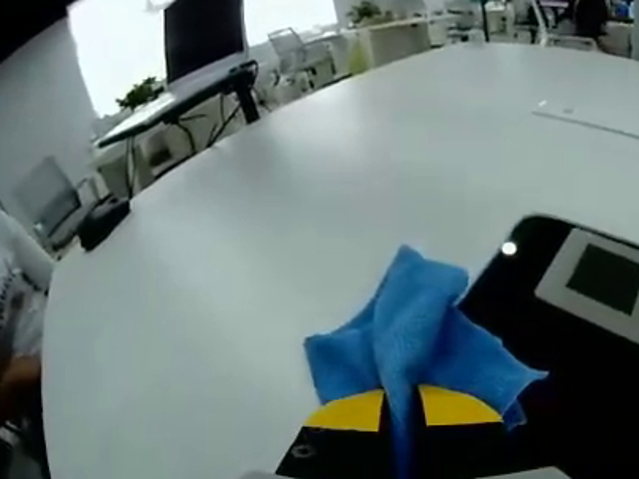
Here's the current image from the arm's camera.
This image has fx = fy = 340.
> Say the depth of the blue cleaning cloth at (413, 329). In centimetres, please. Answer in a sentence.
It's about 11.7cm away.
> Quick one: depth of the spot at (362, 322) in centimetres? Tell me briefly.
15.2cm from the camera.
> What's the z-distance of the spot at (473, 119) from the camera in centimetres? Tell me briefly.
About 32.8cm from the camera.
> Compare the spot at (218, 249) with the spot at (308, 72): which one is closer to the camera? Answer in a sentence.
The closer one is the spot at (218, 249).
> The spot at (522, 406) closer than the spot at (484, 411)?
nope
